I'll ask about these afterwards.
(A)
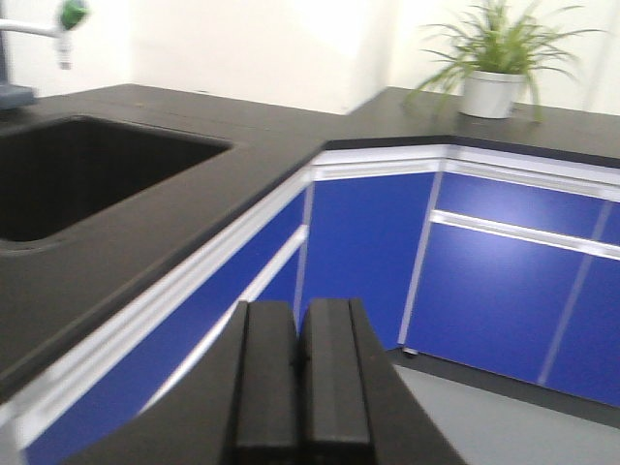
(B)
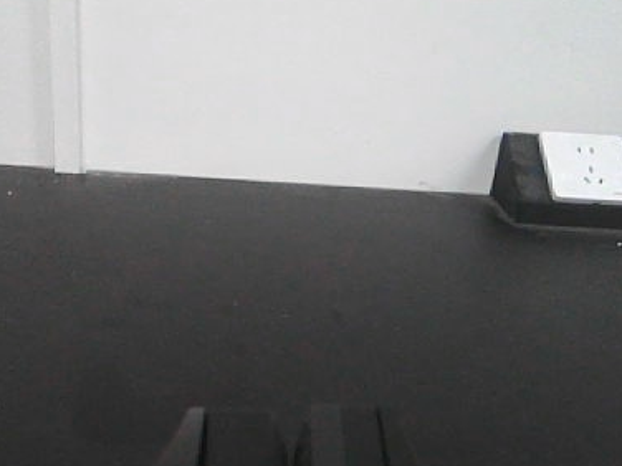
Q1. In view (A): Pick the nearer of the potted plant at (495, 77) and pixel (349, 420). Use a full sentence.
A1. Of the potted plant at (495, 77) and pixel (349, 420), the lower depth value goes to pixel (349, 420).

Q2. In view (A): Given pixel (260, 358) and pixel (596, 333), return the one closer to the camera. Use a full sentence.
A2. Between pixel (596, 333) and pixel (260, 358), the nearer to the camera turns out to be pixel (260, 358).

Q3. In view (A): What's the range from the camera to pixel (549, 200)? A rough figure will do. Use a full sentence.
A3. From the look of it, pixel (549, 200) is 1.2 m from the camera.

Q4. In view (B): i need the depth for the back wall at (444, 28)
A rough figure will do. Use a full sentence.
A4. The camera depth at the back wall at (444, 28) is 0.8 m.

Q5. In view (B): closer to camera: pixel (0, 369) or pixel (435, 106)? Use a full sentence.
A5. Of pixel (435, 106) and pixel (0, 369), the one nearer the lens is pixel (0, 369).

